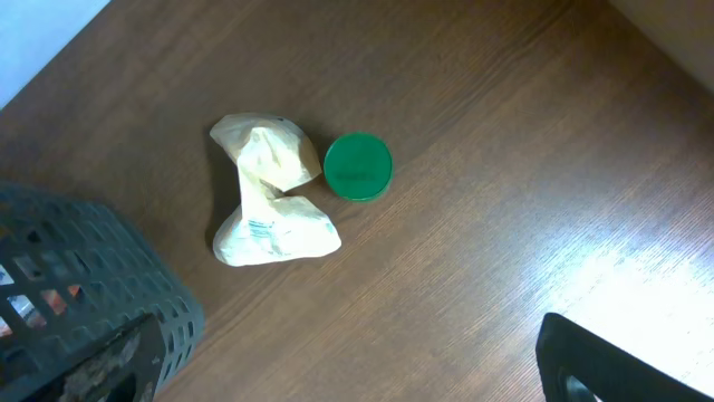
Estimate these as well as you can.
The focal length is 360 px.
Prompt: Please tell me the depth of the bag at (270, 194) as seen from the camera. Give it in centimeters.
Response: 38.1 cm

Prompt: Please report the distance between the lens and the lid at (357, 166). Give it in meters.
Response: 0.347 m

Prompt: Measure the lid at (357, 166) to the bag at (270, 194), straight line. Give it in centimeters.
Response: 10.1 cm

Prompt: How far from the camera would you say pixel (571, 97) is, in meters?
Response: 0.416 m

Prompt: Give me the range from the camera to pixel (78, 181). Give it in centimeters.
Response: 46.1 cm

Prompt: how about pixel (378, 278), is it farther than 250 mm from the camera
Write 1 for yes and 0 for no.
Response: 1

